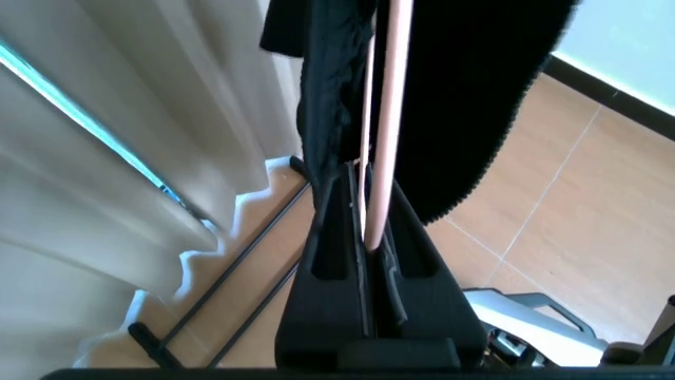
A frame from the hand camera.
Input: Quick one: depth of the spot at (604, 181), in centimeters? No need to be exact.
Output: ~127 cm.
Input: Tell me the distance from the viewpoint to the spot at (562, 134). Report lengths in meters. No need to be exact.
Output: ~1.37 m.
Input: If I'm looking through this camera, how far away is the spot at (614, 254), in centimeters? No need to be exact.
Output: ~116 cm.
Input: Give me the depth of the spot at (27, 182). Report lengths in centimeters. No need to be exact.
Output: ~61 cm.
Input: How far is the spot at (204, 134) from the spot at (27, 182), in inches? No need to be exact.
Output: ~15 in.
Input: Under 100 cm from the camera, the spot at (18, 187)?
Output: Yes.
